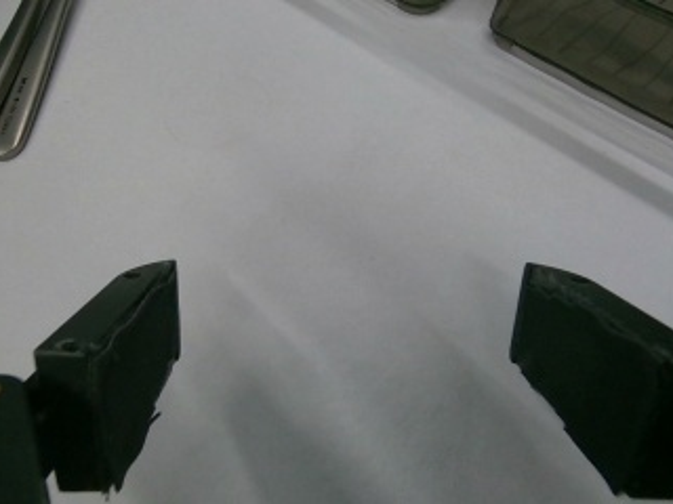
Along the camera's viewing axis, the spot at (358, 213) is 14.0 cm out.
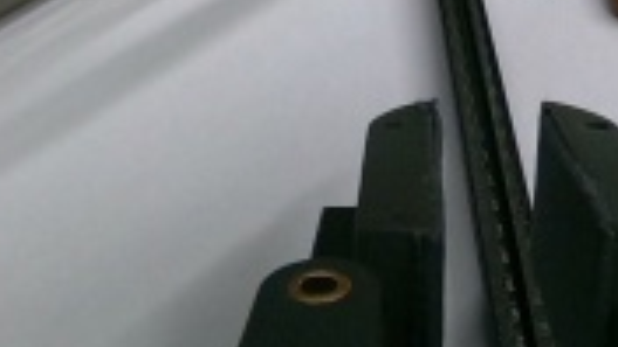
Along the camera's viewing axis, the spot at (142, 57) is 16.3 cm out.
